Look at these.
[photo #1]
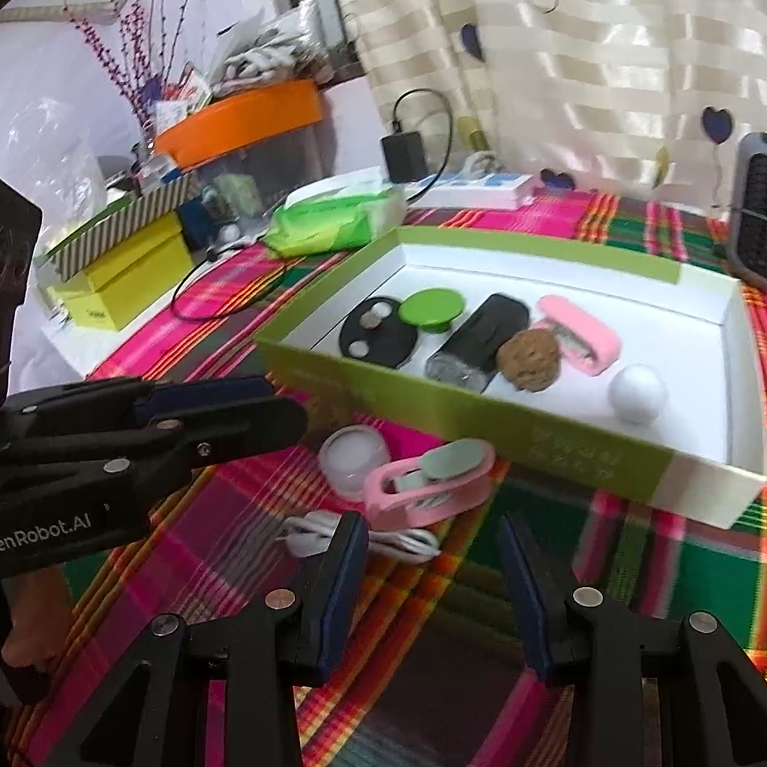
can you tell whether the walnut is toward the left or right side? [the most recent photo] right
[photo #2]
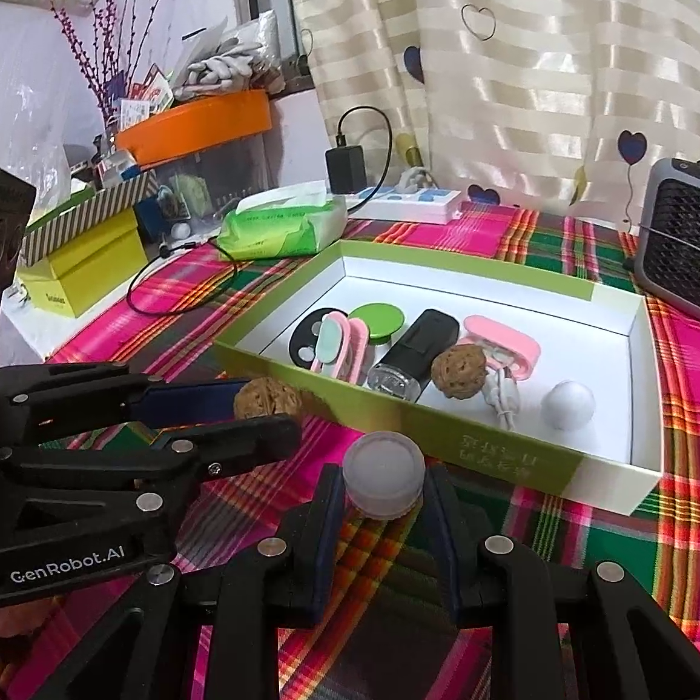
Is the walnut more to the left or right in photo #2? right
